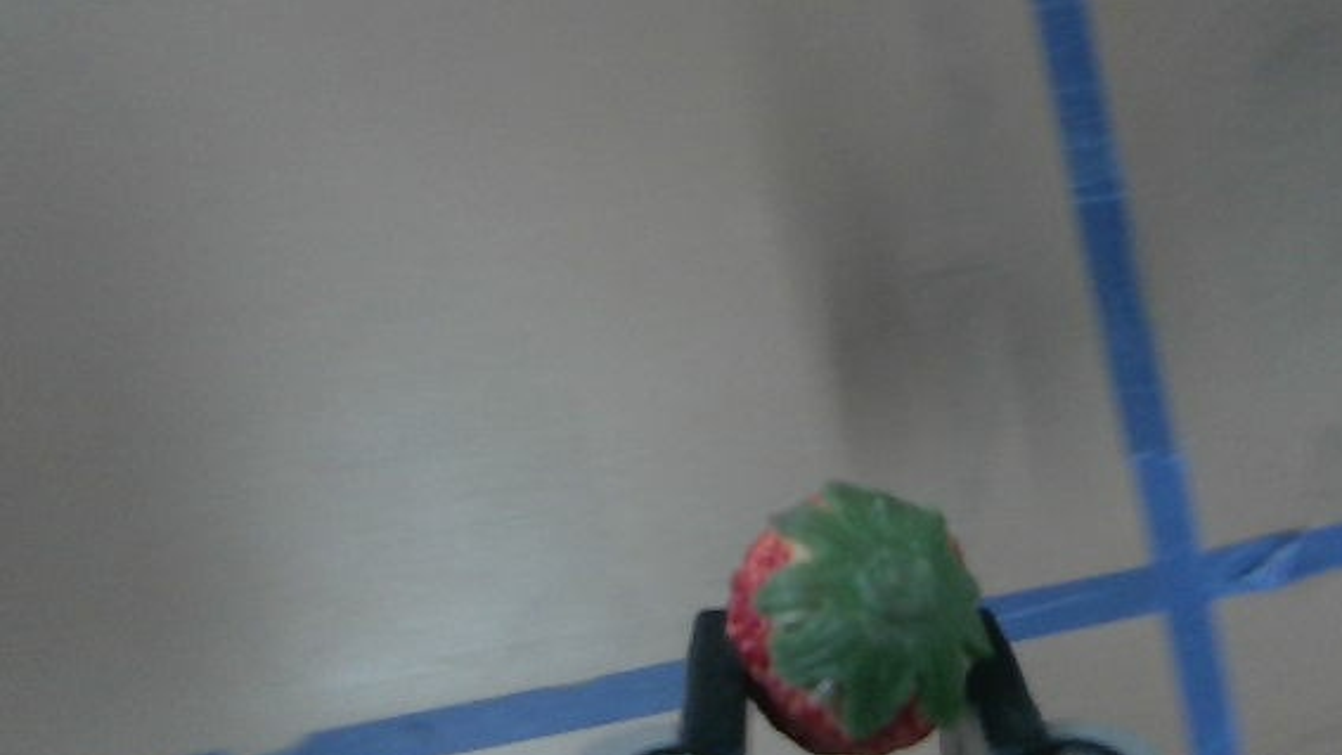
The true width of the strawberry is 2.9 centimetres.
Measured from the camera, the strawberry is 12.9 centimetres away.
